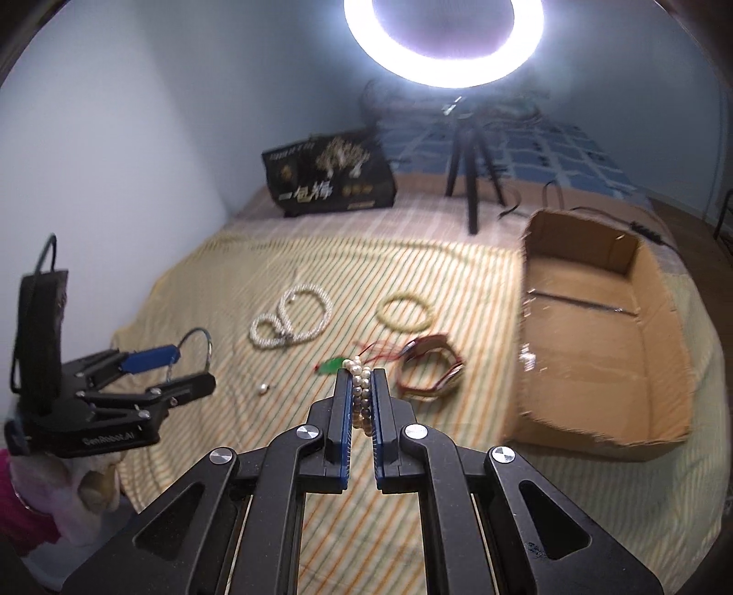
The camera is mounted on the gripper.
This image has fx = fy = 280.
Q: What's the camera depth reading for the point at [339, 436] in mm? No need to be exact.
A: 73 millimetres
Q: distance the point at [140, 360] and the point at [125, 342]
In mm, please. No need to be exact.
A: 320 millimetres
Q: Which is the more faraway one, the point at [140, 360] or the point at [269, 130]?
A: the point at [269, 130]
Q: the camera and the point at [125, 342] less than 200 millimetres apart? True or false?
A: false
